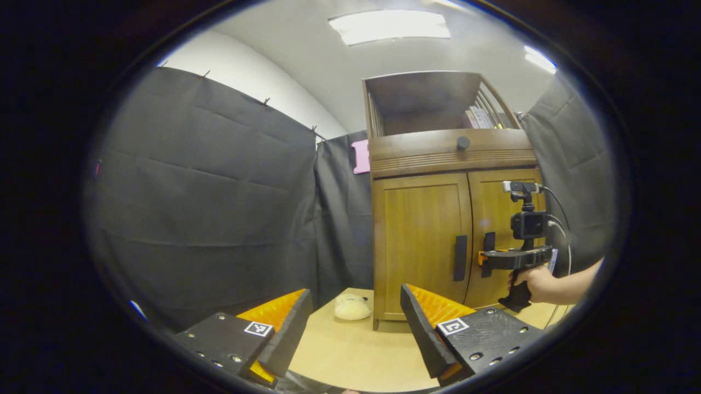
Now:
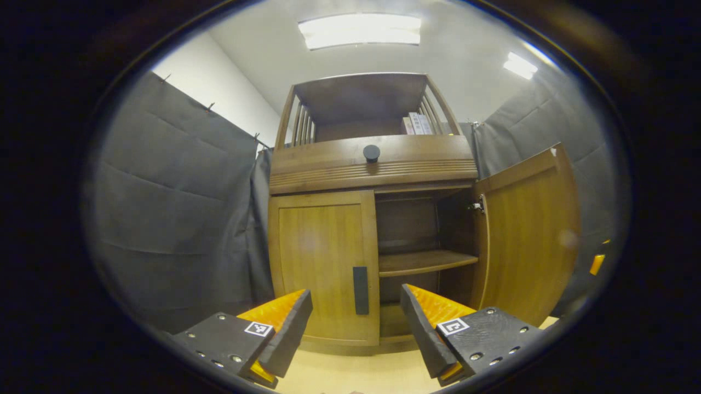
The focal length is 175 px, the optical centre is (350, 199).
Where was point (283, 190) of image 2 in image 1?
moved
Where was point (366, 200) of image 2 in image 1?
moved
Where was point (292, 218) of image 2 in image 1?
moved
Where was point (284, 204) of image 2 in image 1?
moved
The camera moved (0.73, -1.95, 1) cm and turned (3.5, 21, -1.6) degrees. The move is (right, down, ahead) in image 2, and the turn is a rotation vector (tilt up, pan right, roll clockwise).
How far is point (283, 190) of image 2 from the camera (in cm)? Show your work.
Match in image 1: it moved, so can't triangulate
Estimated depth ≈ 16.3 cm
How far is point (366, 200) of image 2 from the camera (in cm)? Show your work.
Match in image 1: it moved, so can't triangulate
Estimated depth ≈ 15.5 cm
